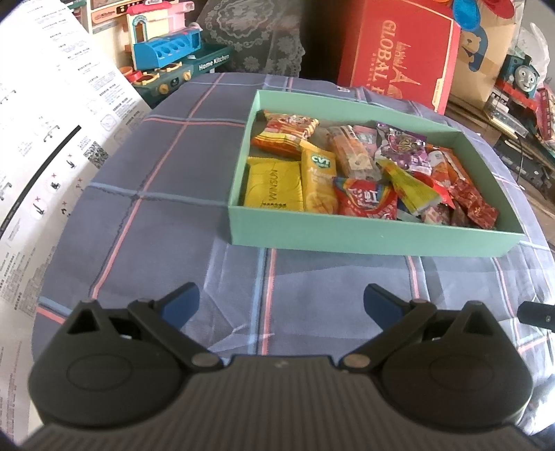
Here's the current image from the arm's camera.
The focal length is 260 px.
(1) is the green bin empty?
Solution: No, it has a bunch of wrapped packets in it.
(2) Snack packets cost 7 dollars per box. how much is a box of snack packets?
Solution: A box costs 7 dollars.
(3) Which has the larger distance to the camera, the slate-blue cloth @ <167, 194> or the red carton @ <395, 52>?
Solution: My answer is the red carton.
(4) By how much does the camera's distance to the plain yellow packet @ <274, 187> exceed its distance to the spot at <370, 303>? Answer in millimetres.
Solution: It's 145 mm farther away.
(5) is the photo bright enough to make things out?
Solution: Yes, the scene is well lit and easy to make out.
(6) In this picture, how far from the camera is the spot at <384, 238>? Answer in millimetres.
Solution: Close to 238 mm.
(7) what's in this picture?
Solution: A pale green bin of colourful wrapped packets sits on a striped blue-grey cloth, with dark gripper fingers in front and boxes and toys behind.
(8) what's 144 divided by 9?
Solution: It's 16
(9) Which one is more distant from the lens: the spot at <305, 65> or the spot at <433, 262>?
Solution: My answer is the spot at <305, 65>.
